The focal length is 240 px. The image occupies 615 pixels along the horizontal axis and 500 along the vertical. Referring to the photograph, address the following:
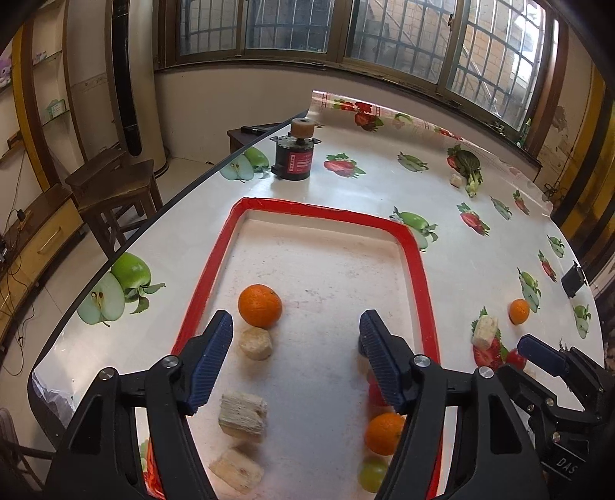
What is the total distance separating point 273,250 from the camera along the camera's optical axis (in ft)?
0.82

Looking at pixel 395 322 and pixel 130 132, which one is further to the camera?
pixel 130 132

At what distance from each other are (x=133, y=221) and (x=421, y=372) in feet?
5.31

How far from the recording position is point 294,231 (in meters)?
0.27

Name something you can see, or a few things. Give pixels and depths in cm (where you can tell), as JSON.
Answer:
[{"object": "red-rimmed tray", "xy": [416, 269], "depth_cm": 22.9}, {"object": "tomato", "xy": [374, 391]}, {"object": "green grape", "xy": [372, 477]}, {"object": "black-and-red canister", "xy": [296, 162], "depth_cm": 32.7}]

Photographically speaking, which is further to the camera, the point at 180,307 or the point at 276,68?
the point at 276,68

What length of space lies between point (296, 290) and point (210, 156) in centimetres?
184.2

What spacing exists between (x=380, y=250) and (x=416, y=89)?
48.05 inches

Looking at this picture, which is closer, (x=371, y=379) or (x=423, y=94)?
(x=371, y=379)

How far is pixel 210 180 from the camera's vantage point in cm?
29.7

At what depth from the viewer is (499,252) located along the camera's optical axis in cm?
30.0

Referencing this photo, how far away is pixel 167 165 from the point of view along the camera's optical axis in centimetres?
172.4

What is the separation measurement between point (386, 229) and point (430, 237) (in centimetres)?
8.9

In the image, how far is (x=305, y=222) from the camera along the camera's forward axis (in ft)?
0.91

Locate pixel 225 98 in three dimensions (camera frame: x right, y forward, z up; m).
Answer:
(-0.479, 1.314, 1.047)

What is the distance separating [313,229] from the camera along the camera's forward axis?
0.28 m

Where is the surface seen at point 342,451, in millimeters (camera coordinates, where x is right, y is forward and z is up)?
(35, 129, -150)

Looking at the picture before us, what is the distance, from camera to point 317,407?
0.501 ft
